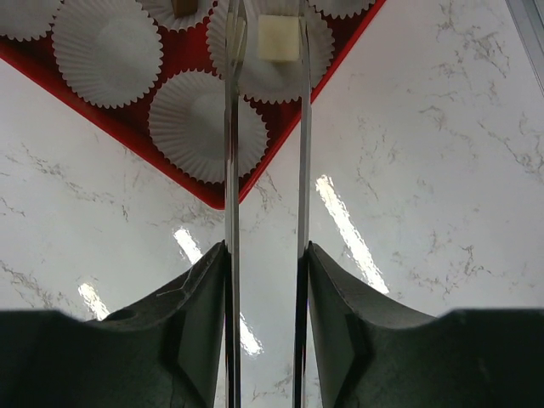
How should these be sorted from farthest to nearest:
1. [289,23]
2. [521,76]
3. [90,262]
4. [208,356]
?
[90,262]
[521,76]
[289,23]
[208,356]

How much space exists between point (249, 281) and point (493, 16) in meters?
0.257

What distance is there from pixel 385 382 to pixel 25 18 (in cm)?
27.9

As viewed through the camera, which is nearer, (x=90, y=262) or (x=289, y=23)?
(x=289, y=23)

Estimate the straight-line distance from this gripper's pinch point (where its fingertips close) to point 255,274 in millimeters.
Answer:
123

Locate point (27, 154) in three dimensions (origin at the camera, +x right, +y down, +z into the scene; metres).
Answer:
(-0.190, -0.039, 0.257)

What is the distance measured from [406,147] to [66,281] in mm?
292

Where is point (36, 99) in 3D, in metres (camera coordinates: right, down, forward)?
(-0.177, -0.080, 0.249)

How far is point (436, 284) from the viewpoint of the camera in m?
0.260

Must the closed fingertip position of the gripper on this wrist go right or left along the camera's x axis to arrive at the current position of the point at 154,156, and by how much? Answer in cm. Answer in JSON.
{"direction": "left", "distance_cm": 6.9}

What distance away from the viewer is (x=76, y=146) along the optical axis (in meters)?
0.254

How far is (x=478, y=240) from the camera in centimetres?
25.2

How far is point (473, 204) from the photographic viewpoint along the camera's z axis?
0.810 ft

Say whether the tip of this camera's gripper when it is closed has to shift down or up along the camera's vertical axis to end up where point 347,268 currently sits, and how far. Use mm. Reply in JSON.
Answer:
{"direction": "down", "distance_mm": 29}

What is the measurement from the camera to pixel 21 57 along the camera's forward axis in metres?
0.199

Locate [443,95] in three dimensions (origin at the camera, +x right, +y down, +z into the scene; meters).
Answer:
(0.123, -0.077, 0.234)

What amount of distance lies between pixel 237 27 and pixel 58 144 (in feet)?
0.539

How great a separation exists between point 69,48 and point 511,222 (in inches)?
13.17

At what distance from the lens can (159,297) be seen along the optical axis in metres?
0.088

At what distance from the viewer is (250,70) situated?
212 millimetres

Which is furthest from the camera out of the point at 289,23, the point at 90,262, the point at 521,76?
the point at 90,262

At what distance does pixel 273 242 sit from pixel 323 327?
0.527ft

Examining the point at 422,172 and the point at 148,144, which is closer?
the point at 148,144

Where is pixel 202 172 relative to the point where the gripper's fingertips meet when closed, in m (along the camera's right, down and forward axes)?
(-0.044, -0.042, 0.076)

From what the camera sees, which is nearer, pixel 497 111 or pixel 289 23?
pixel 289 23

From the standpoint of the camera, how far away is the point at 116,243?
267 mm

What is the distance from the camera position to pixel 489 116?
23.5 centimetres
